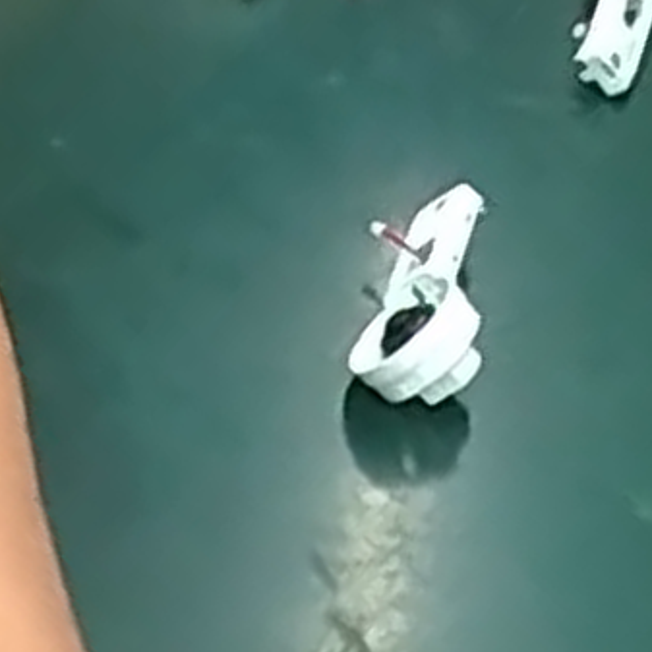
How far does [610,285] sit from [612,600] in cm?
12.7

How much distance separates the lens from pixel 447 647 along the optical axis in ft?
1.382

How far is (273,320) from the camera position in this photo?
487 millimetres

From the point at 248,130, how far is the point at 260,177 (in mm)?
34

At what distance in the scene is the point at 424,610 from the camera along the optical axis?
1.400 feet

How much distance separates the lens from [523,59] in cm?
60.5

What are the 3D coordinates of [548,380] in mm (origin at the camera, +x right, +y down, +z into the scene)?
(67, 16, 477)

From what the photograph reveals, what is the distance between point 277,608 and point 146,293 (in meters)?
0.124

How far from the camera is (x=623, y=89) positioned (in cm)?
59.8

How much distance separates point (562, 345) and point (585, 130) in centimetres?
12.8

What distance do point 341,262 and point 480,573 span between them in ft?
0.393

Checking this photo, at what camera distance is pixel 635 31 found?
23.86 inches

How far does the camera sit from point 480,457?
46.5 centimetres

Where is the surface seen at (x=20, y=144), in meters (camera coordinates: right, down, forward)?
(-0.112, -0.067, 0.551)

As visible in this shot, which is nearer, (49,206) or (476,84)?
(49,206)

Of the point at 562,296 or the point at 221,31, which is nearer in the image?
the point at 562,296

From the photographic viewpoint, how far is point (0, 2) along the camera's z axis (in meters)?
0.617

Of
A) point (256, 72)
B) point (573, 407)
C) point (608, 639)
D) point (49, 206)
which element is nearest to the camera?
point (608, 639)

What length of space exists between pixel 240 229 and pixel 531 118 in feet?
0.466

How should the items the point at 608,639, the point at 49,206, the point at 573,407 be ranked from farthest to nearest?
1. the point at 49,206
2. the point at 573,407
3. the point at 608,639

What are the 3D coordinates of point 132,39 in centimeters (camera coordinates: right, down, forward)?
(-7.8, -11.6, 61.1)

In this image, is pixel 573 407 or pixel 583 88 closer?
pixel 573 407

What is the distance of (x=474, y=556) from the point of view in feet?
1.439
